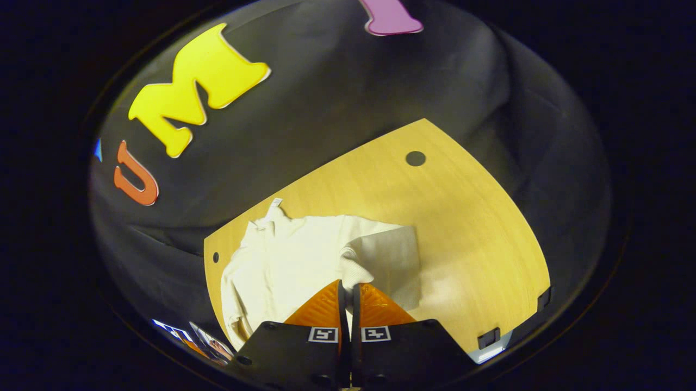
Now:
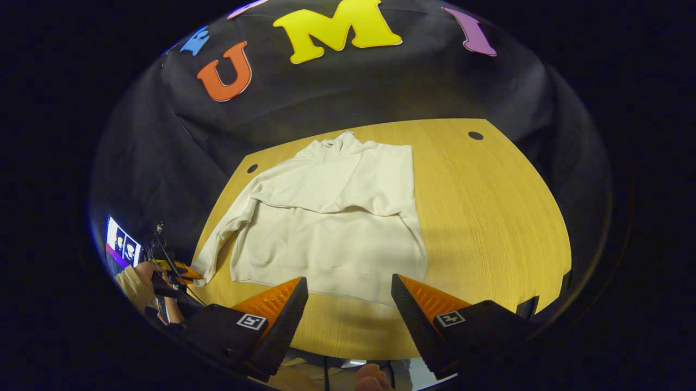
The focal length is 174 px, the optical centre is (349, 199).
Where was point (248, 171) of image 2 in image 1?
[214, 260]
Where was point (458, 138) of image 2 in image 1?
[393, 173]
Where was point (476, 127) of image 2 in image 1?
[414, 142]
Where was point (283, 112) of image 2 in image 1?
[206, 199]
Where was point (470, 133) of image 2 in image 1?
[407, 157]
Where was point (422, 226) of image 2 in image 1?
hidden
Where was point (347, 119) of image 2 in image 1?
[267, 184]
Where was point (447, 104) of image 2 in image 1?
[370, 124]
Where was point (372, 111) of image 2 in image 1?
[287, 167]
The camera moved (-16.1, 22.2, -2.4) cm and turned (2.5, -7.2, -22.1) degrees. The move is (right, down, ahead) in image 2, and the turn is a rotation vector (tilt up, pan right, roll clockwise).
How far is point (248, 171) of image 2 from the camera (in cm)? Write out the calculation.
In image 1: (214, 260)
Lens distortion: too large to triangulate
Depth by eye ≈ 63.9 cm
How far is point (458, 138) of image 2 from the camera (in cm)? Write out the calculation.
In image 1: (393, 173)
Lens distortion: too large to triangulate
Depth by eye ≈ 44.2 cm
